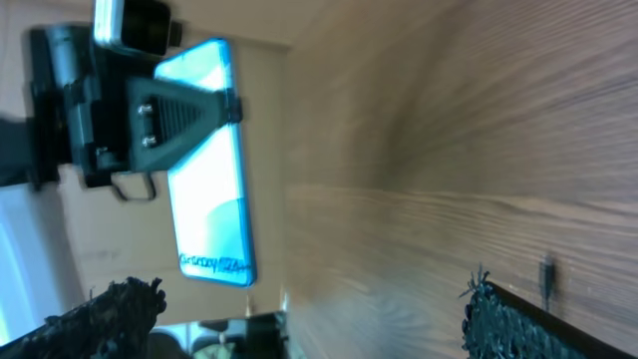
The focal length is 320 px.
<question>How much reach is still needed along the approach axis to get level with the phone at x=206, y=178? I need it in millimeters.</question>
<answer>119 mm</answer>
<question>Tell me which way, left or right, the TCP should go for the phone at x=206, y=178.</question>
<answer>Left</answer>
